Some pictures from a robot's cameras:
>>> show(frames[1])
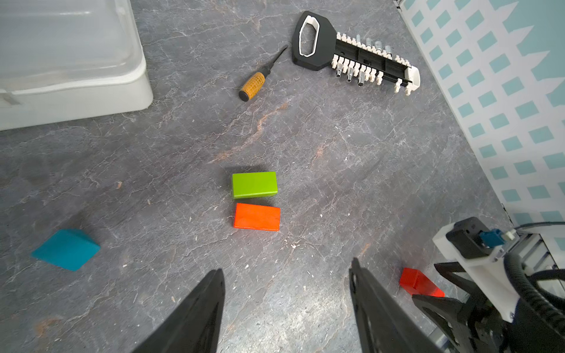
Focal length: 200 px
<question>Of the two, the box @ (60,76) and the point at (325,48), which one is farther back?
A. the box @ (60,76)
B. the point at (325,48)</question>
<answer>B.</answer>
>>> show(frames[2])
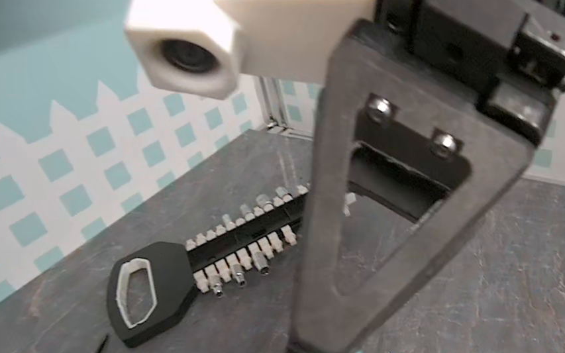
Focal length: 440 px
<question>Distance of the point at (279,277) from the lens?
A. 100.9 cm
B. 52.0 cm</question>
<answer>B.</answer>
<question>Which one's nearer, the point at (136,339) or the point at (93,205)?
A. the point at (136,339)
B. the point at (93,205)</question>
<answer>A.</answer>
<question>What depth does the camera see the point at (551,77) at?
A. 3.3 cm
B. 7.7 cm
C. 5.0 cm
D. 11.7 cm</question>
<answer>D.</answer>
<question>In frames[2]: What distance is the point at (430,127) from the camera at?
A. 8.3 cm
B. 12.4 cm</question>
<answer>B.</answer>
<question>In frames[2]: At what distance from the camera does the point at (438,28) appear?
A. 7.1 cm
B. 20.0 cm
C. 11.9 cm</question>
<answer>C.</answer>
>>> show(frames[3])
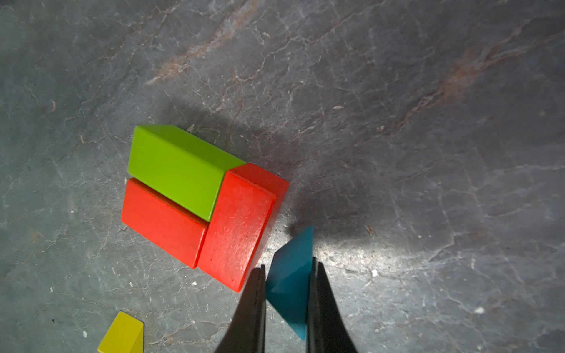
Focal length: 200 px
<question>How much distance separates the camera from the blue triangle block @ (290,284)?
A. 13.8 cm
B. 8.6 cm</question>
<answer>B.</answer>
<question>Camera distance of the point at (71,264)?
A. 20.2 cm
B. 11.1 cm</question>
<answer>A.</answer>
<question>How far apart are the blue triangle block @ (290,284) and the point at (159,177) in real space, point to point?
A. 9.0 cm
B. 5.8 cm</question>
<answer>A.</answer>
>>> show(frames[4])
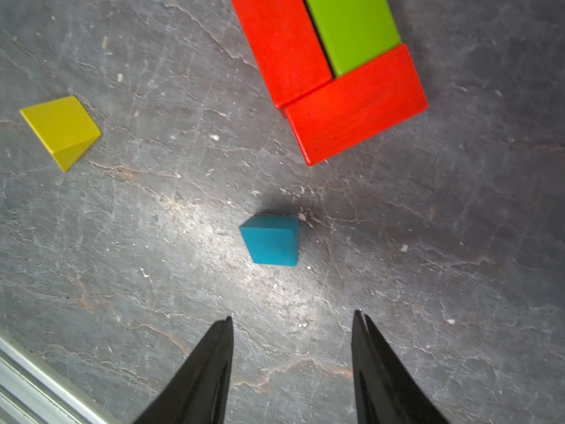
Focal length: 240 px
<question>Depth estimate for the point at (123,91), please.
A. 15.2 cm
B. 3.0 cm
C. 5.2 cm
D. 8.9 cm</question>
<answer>A.</answer>
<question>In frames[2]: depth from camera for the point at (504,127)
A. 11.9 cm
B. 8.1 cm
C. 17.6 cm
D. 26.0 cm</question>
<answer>A.</answer>
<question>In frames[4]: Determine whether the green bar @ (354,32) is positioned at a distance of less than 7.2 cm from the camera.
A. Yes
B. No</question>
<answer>B.</answer>
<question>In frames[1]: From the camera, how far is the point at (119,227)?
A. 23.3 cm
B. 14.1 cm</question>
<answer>A.</answer>
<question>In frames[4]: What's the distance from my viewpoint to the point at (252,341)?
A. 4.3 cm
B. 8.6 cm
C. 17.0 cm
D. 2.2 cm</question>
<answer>C.</answer>
